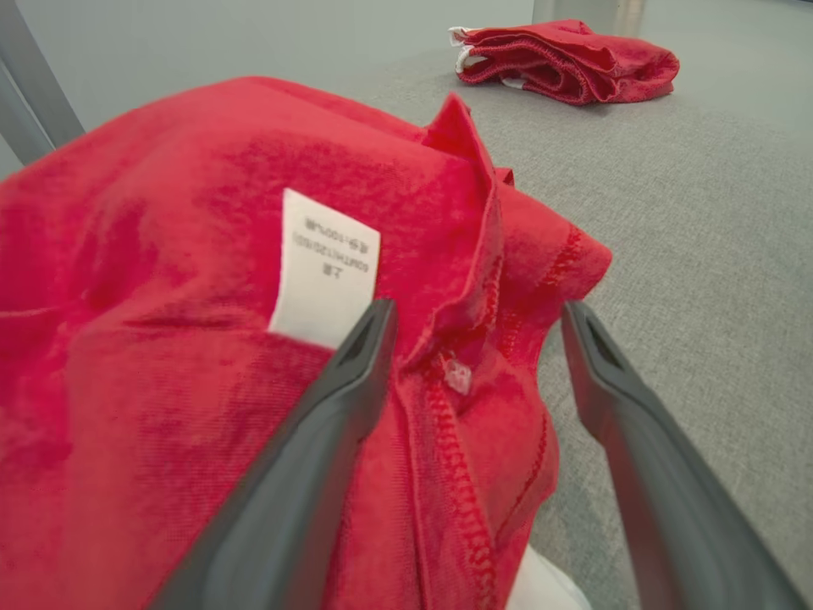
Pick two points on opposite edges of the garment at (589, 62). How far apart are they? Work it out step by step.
Actual size ~ 20.2 cm
Opposite edges: (456, 62), (678, 62)
Size in pixels = 678 - 456 = 222 px
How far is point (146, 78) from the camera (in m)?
0.493
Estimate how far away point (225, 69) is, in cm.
55.5
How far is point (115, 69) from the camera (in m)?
0.464
